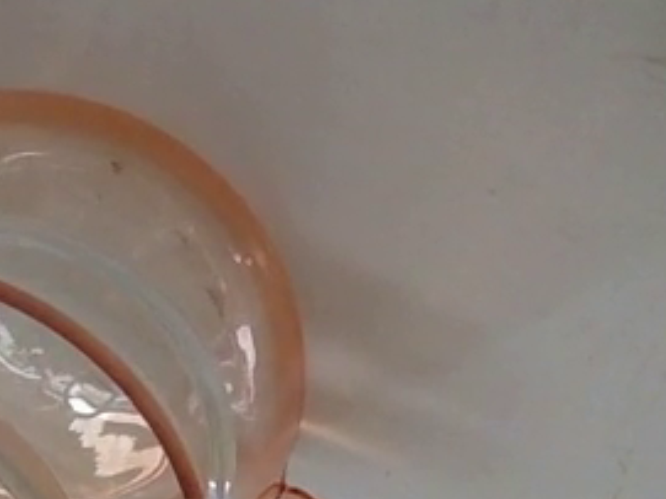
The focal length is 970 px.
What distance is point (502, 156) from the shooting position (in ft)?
0.621

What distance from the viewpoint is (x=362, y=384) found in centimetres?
19.6

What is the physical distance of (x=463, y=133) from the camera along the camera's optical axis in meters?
0.188

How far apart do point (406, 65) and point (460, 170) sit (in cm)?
2.3

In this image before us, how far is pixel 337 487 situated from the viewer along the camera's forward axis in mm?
199

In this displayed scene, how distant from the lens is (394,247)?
191 millimetres

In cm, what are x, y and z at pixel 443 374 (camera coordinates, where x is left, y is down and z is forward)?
(-2.2, 2.5, 19.7)

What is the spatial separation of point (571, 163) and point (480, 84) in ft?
0.077

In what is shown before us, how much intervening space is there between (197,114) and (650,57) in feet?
0.280

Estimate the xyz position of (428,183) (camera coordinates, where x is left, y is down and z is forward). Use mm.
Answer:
(-18, -13, 189)

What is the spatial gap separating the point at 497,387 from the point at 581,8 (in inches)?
2.93

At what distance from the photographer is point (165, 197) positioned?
0.184 m

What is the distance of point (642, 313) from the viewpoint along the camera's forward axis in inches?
7.78

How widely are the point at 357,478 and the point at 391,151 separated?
0.221 feet

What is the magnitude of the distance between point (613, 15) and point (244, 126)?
0.071 metres

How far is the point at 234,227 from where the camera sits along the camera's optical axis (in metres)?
0.186

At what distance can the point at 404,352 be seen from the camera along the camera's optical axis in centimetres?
19.5

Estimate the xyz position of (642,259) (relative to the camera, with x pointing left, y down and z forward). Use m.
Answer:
(-0.060, 0.002, 0.195)
